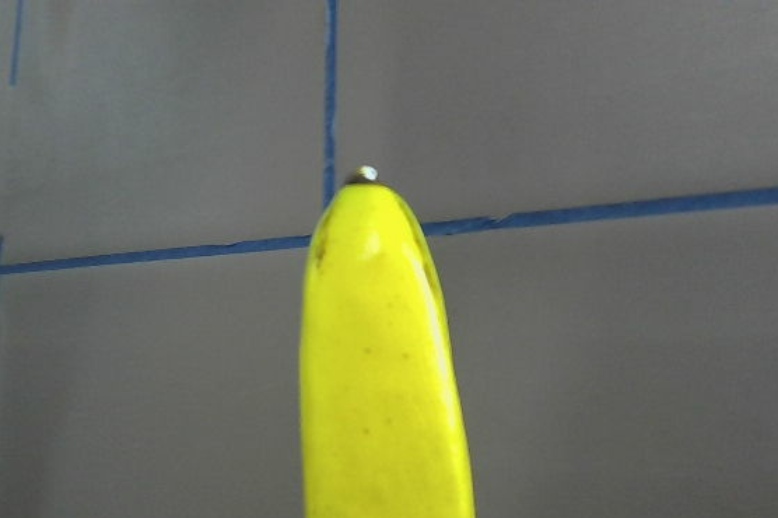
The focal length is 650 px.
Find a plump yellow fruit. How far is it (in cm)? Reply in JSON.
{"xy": [388, 497], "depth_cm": 13.2}
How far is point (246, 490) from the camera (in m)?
0.510
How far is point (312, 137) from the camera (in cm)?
51.7
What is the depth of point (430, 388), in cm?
13.7
